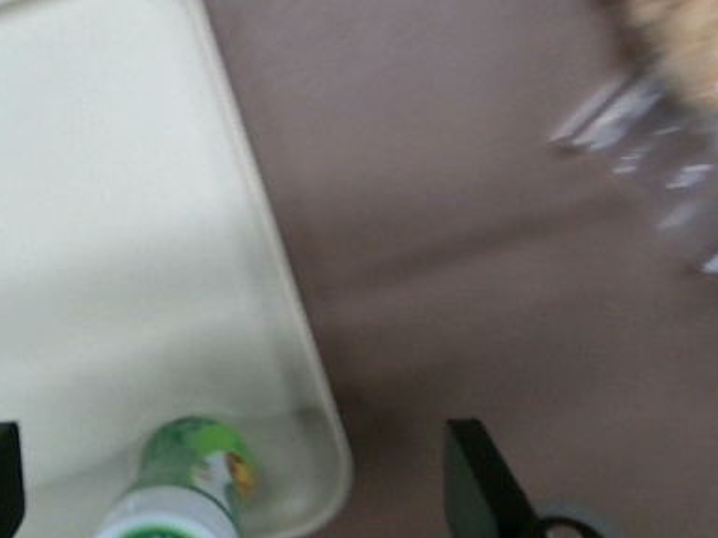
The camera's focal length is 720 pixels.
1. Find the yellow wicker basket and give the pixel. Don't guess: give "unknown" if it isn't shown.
unknown
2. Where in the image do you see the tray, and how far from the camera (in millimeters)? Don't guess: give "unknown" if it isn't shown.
(53, 161), 321 millimetres
